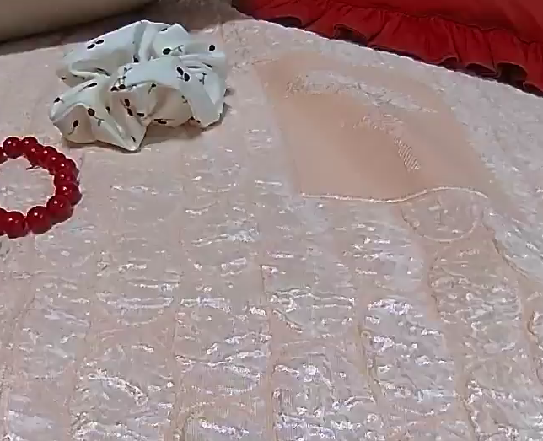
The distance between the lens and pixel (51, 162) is 0.217 meters.
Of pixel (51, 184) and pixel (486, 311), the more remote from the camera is pixel (51, 184).
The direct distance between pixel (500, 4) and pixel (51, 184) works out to 0.340 meters.
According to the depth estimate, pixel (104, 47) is 0.238 meters from the camera.
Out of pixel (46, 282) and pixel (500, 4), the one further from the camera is pixel (500, 4).
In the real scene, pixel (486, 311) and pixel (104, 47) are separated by 0.204 meters, point to point.
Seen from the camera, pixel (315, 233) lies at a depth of 0.185 meters.
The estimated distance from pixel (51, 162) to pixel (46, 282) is 0.076 meters.
